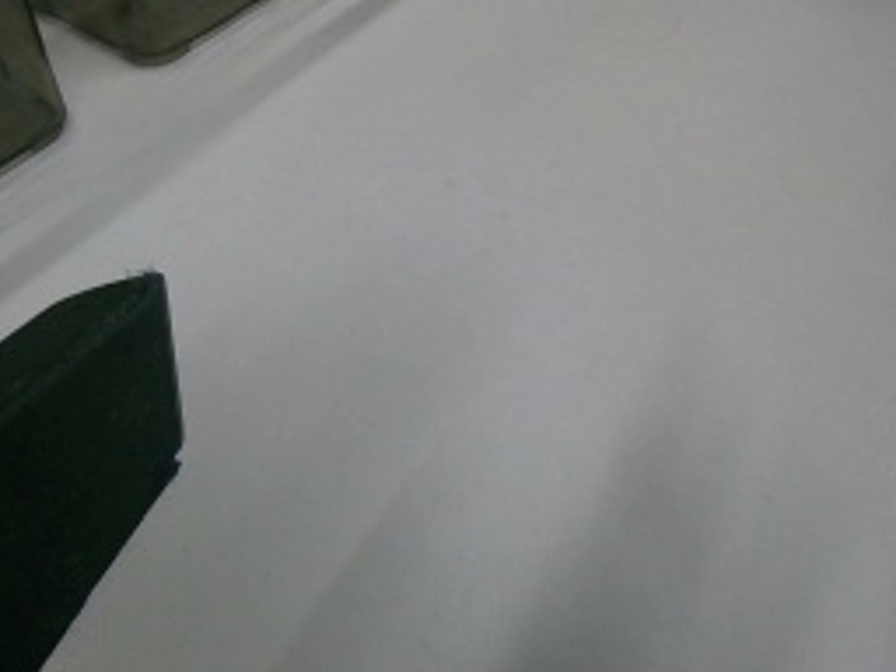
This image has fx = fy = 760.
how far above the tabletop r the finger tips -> roughly 2.0 inches
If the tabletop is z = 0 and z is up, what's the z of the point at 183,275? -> roughly 0.0 inches
